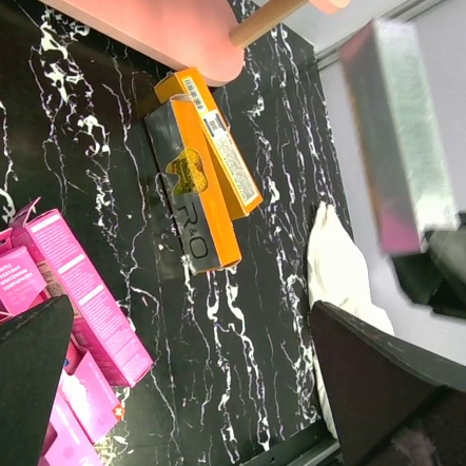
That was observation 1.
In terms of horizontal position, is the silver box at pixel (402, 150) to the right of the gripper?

Yes

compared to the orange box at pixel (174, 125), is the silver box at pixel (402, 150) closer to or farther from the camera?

closer

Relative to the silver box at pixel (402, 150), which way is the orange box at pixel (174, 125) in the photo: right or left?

left

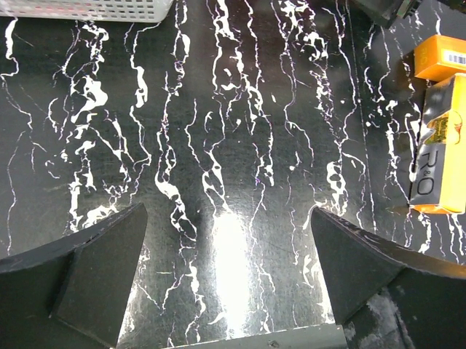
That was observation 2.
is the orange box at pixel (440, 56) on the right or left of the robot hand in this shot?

right

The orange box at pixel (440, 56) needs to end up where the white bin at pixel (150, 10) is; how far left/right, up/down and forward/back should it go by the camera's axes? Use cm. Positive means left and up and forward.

(38.4, 1.8, -7.7)

